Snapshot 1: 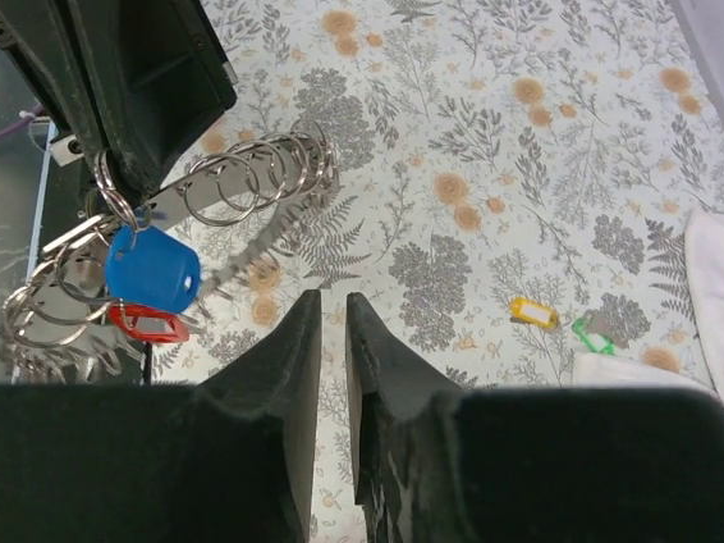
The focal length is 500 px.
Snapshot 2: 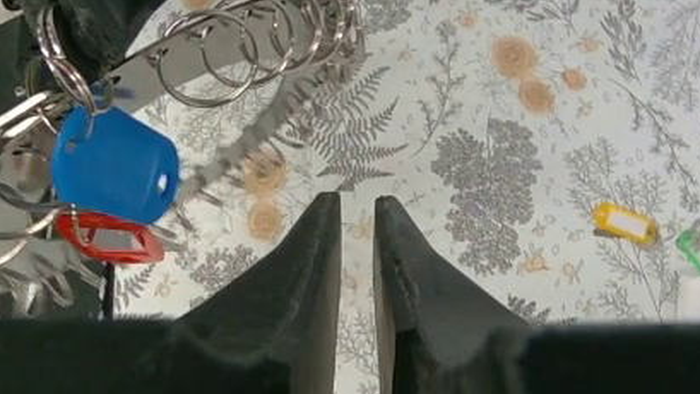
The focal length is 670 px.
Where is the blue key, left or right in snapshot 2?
left
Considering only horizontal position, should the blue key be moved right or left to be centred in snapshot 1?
right
